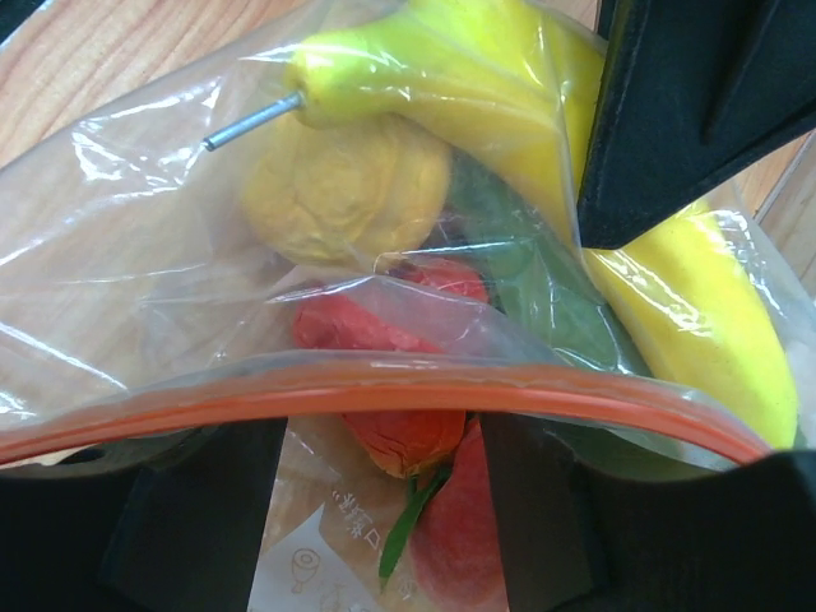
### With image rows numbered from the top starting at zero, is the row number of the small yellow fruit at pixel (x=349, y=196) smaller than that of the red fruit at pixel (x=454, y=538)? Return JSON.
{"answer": "yes"}

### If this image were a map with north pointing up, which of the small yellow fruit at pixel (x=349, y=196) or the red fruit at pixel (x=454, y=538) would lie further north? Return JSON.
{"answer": "the small yellow fruit"}

